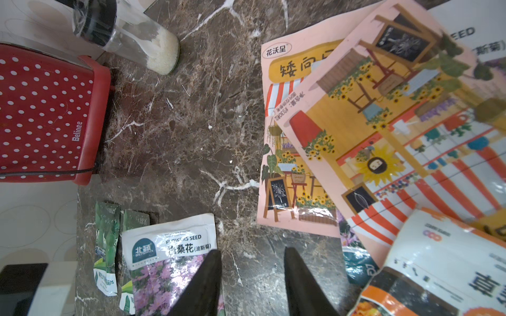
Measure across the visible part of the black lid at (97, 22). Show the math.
Physical span ≈ 4.7 cm
Edge pixels: (73, 21), (114, 23)
Span in pixels = √((114 - 73)² + (23 - 21)²) = 41 px
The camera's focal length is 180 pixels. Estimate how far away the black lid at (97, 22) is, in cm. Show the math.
Depth = focal length · physical span / span in pixels = 180 · 4.7 / 41 = 20.6 cm
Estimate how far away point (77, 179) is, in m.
0.424
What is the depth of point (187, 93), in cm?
26.6
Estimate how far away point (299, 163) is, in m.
0.162
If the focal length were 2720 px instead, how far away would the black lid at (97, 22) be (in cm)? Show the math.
Depth = focal length · physical span / span in pixels = 2720 · 4.7 / 41 = 311.8 cm
